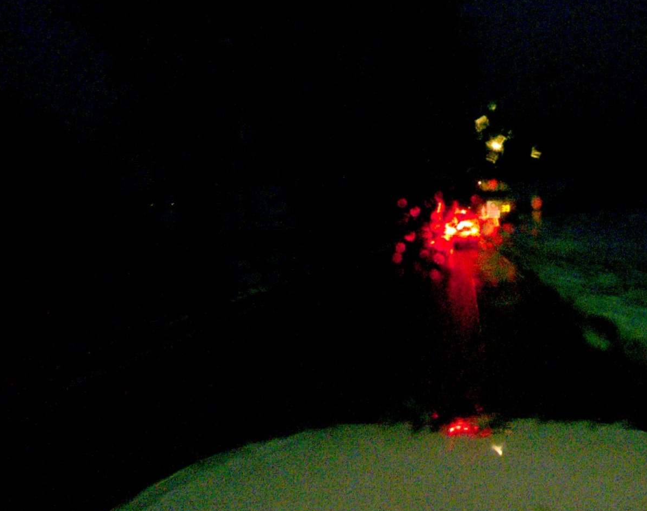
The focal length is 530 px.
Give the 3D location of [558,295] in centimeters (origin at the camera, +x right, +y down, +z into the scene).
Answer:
(418, 75, 887)

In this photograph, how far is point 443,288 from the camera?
1091 centimetres

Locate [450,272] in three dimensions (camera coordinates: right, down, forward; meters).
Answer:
(3.51, 0.48, 14.30)

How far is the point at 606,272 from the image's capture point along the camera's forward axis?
1306cm

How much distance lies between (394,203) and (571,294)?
41.7 metres

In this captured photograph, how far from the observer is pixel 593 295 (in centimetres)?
831

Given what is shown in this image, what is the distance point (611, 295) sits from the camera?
26.8ft

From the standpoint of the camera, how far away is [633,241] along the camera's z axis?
26.6 meters

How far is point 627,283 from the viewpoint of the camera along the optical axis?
404 inches

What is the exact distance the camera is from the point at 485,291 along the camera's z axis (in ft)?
33.3

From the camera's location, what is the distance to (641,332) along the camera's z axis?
18.2 ft

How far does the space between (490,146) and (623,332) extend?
4433 cm

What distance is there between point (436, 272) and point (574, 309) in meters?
6.85

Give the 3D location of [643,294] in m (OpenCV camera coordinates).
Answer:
(5.72, 0.75, 8.53)

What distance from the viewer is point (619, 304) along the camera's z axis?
7410mm
